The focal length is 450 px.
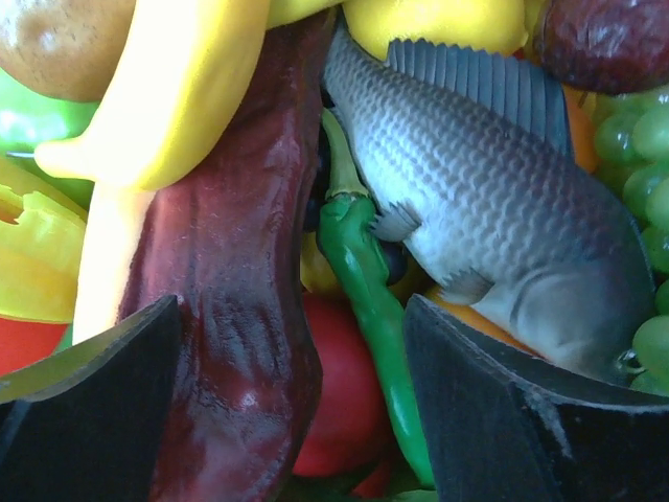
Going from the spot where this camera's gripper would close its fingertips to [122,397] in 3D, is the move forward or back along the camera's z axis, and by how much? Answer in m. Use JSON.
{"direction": "back", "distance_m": 0.054}

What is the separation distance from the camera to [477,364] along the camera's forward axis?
3.61 inches

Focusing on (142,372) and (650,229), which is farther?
(650,229)

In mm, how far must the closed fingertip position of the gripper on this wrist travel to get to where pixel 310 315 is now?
36

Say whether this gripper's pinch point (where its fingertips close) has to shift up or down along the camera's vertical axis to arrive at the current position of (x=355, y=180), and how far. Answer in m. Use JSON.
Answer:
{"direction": "up", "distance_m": 0.044}

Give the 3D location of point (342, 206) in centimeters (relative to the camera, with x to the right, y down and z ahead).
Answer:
(0.2, -1.6, 16.9)

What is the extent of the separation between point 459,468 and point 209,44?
4.82 inches

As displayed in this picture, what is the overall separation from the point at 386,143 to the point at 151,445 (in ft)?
0.41

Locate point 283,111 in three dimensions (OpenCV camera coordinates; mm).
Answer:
(-17, -45, 146)

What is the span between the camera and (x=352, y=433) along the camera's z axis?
0.17 metres

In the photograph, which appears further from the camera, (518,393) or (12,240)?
(12,240)

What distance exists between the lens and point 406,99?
0.17 metres

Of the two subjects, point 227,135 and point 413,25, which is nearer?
point 227,135

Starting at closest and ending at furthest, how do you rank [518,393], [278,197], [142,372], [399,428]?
1. [518,393]
2. [142,372]
3. [278,197]
4. [399,428]

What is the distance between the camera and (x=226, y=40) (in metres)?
0.12

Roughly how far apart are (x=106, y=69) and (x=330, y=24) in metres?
0.09

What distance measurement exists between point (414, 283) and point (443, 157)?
55mm

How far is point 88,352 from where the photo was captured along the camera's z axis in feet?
0.30

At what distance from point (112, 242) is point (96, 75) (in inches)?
2.10

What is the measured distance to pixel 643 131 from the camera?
157 mm

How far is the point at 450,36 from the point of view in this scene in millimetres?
176

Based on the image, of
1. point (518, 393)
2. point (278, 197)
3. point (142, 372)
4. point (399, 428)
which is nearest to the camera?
point (518, 393)

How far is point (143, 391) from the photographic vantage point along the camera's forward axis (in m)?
0.11

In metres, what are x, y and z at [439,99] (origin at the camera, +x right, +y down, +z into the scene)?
(0.037, -0.053, 0.163)

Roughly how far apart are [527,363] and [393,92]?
11.4 cm

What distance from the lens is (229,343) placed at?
0.13 m

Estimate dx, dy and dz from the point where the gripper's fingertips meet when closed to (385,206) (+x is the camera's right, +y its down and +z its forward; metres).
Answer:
(0.033, -0.034, 0.022)
